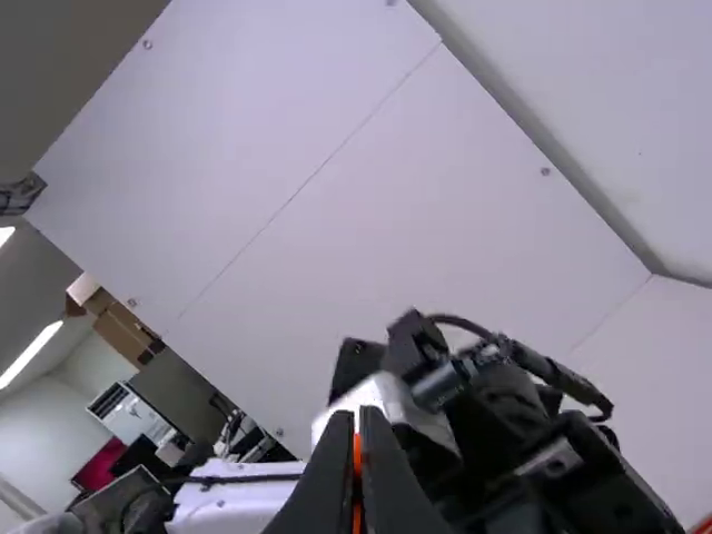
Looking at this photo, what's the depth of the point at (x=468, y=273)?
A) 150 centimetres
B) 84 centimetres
B
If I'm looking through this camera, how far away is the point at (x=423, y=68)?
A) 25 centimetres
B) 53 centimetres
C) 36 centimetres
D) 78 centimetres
D
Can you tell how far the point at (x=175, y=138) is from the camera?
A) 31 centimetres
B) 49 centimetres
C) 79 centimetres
C
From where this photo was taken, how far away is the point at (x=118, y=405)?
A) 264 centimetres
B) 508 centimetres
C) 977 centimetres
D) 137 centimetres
B
